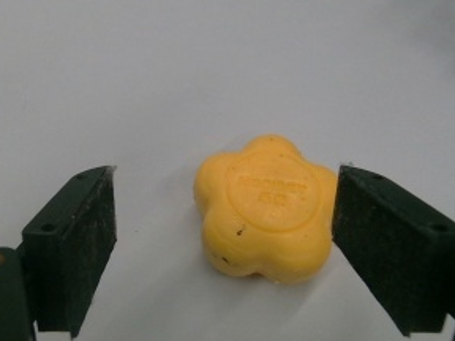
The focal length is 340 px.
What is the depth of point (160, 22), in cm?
25.7
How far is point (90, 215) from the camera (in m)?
0.081
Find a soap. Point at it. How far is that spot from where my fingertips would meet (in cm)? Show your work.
Where the fingertips would meet: at (217, 191), depth: about 11.4 cm
Soap: at (264, 209), depth: about 13.4 cm
Ahead = object depth - fingertip depth = 13.4 - 11.4 = 2.0 cm
Right of the fingertips: about 2.0 cm
Down from the fingertips: about 0.8 cm
Distance = sqrt(ahead^2 + right^2 + down^2) = sqrt(2.0^2 + 2.0^2 + 0.8^2) = 2.9 cm
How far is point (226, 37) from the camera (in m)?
0.248
